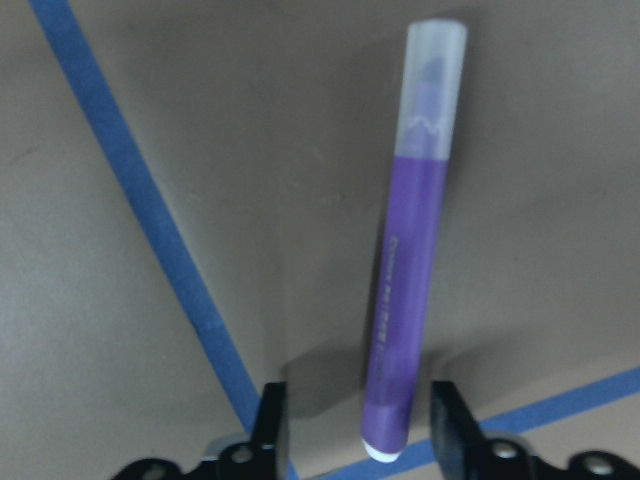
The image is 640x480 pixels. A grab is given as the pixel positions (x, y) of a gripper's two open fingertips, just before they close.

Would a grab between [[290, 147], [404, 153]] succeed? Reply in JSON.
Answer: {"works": false, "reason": "finger_hits_object"}

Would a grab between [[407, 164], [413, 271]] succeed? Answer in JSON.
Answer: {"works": false, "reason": "too_narrow"}

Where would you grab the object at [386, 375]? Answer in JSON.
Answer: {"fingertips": [[345, 254], [462, 265]]}

